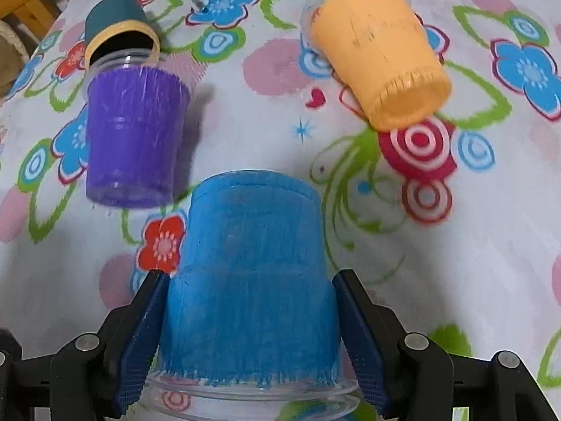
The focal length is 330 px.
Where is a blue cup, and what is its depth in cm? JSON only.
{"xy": [252, 308], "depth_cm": 8.7}
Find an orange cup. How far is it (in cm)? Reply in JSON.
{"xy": [360, 20], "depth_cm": 15.3}
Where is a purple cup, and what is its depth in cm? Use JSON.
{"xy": [135, 120], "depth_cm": 17.1}
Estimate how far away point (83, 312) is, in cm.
18.9
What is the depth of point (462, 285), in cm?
13.9
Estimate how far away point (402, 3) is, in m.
0.154
